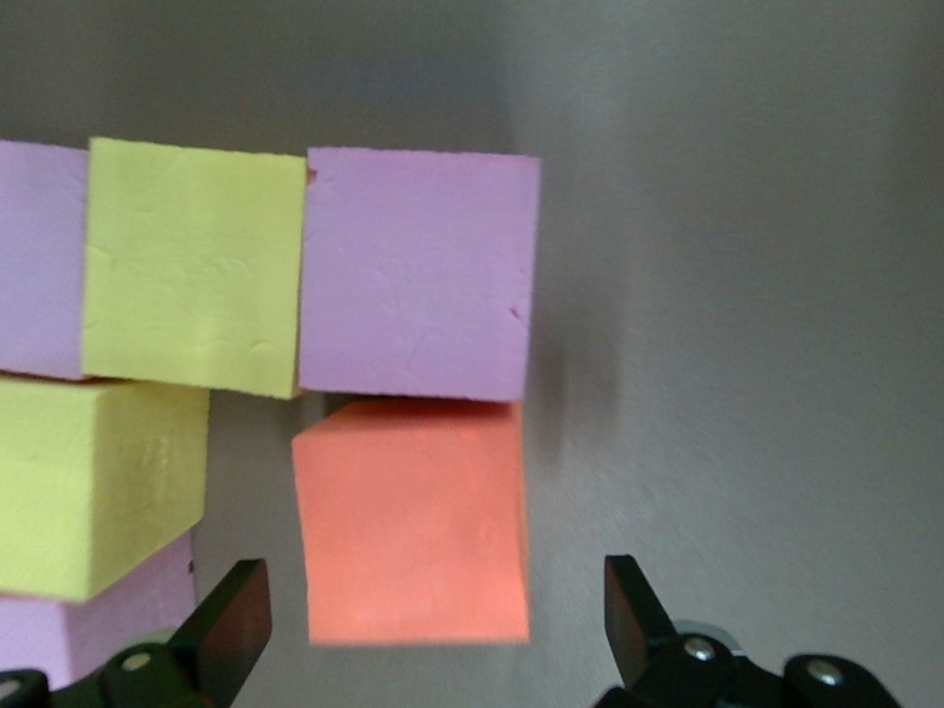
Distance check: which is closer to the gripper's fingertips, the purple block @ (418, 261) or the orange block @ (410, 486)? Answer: the orange block
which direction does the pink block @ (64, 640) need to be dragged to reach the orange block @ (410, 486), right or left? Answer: right
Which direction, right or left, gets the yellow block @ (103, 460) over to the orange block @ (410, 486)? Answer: right
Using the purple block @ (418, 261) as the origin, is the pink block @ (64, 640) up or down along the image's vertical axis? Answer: down
